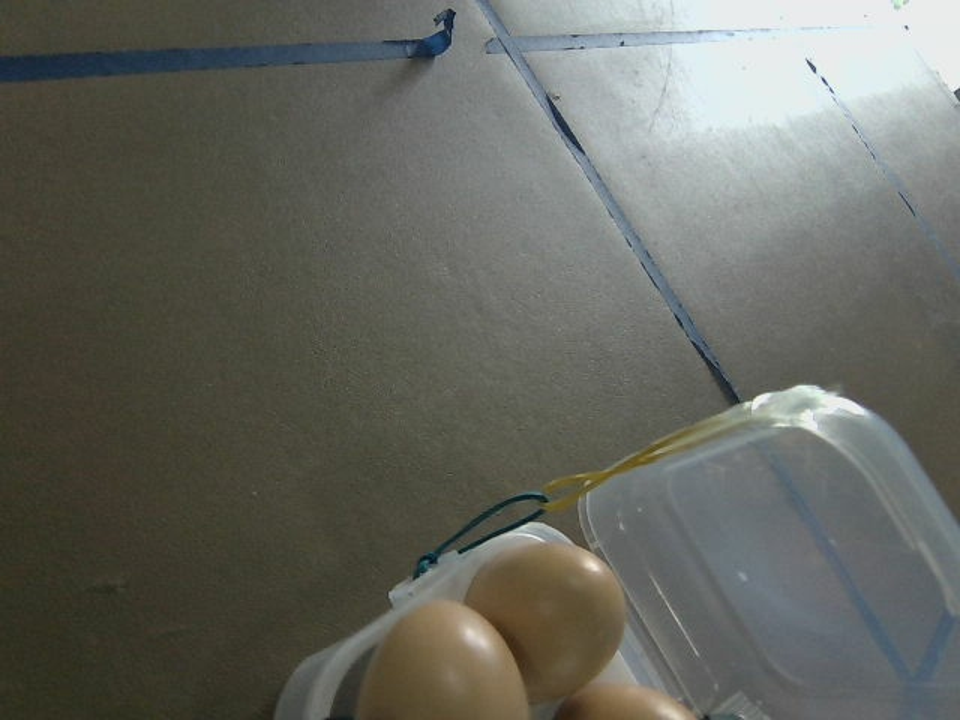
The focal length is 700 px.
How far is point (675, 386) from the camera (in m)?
0.343
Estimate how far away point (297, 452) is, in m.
0.223
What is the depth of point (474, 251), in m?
0.305
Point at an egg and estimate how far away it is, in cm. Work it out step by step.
Pixel: (441, 666)
Edge pixels: (371, 660), (513, 660)
Size in pixels = 513 - 371 = 142 px
Actual size: about 3.4 cm
Distance from the camera = focal length * actual size / size in pixels = 700 * 3.4 / 142 = 16.8 cm
